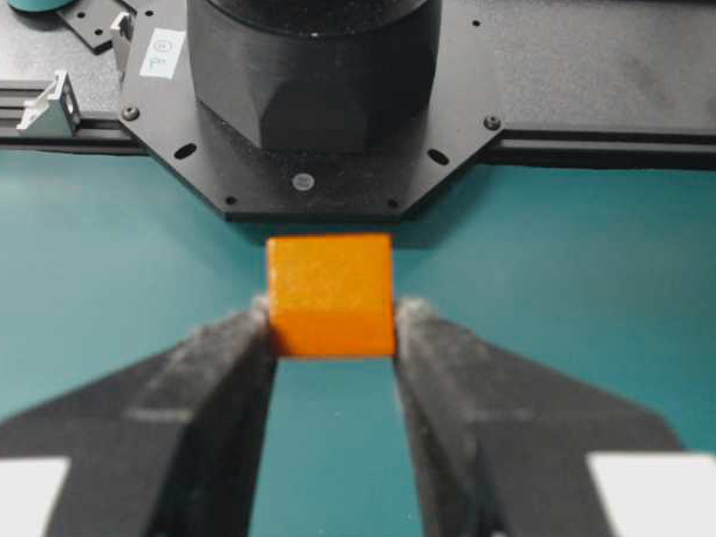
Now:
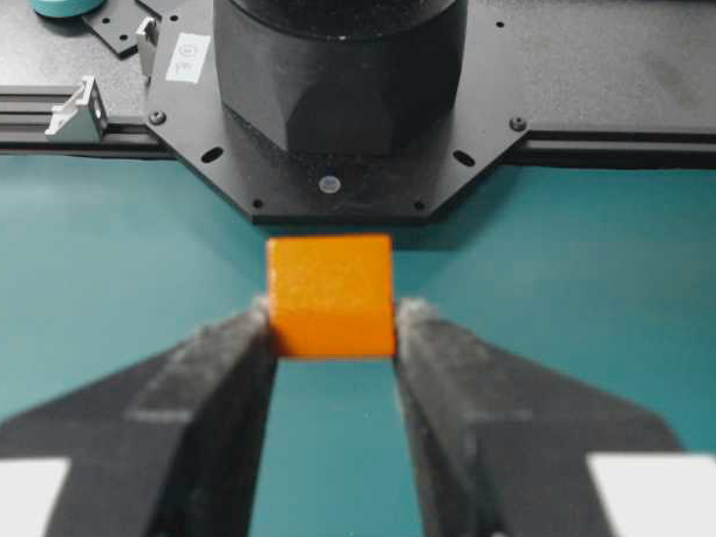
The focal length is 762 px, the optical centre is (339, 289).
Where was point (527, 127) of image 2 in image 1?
[502, 126]
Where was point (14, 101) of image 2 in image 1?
out of view
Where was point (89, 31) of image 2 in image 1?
[64, 25]
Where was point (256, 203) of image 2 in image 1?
[228, 200]
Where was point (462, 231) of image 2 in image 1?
[436, 230]
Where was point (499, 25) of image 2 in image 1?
[476, 24]
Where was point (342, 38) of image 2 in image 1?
[315, 35]
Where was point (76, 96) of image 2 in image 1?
[48, 91]
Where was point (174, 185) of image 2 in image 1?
[147, 182]
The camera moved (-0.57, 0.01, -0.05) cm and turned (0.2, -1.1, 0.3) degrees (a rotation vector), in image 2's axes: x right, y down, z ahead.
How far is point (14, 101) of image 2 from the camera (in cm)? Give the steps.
Match in image 1: out of view, so can't triangulate
Depth by eye ≈ 38.1 cm
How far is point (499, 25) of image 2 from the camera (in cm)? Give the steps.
Match in image 1: (476, 24)
Lens distortion: small
Without the rotation = (476, 24) rotated by (-0.2, 1.1, -0.3) degrees = (490, 25)
Disparity in x = 490 − 499 = -9 px, too small to triangulate
Depth by eye ≈ 40.2 cm
